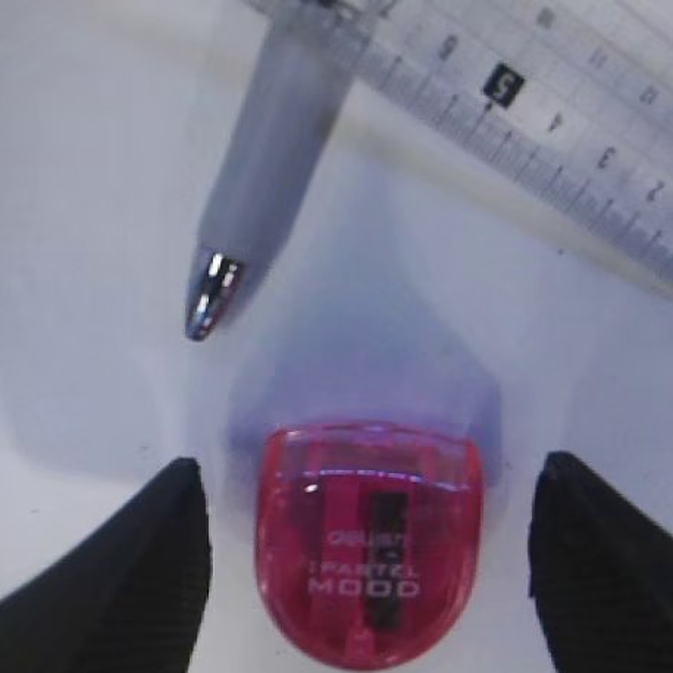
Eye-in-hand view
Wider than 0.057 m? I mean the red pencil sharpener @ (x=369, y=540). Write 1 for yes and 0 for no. 0
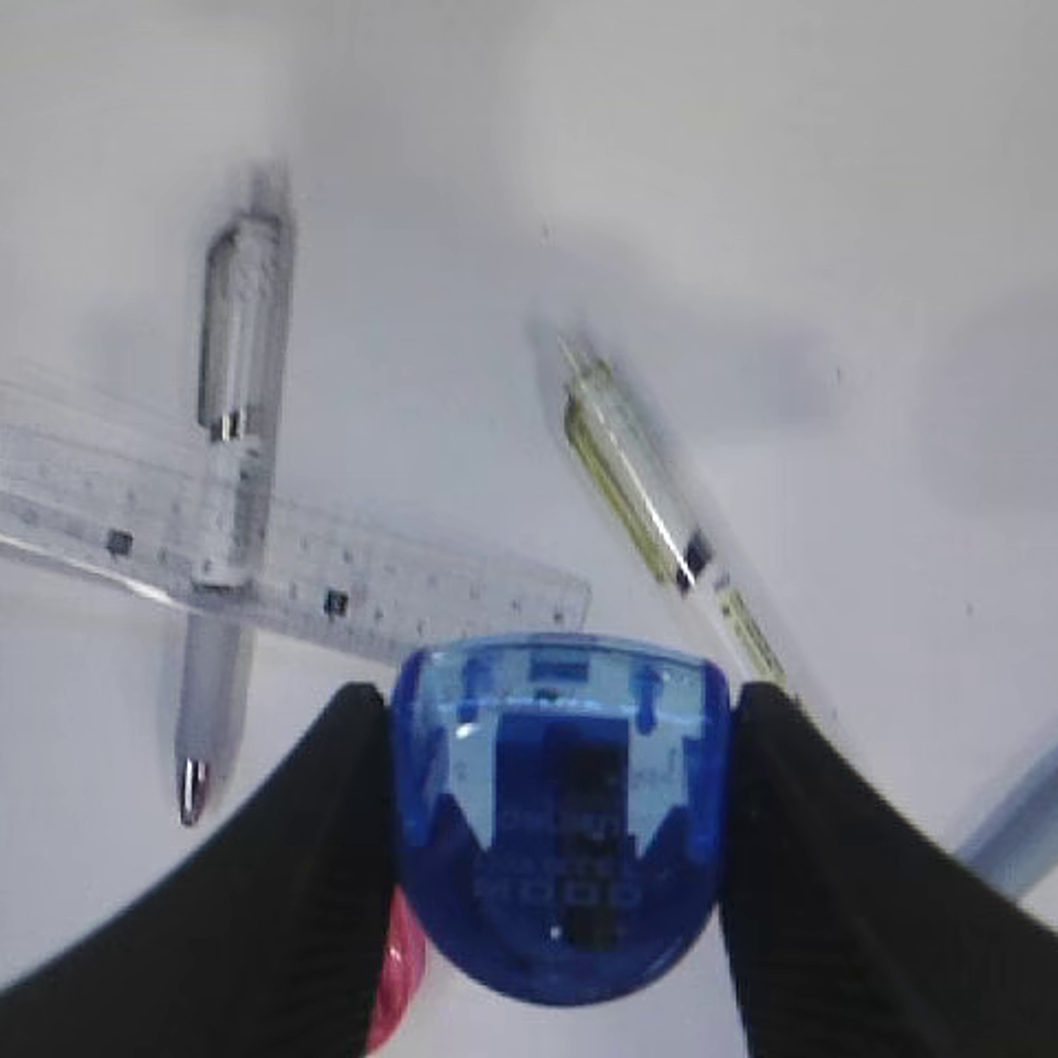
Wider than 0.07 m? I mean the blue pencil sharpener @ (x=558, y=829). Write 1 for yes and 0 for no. 0
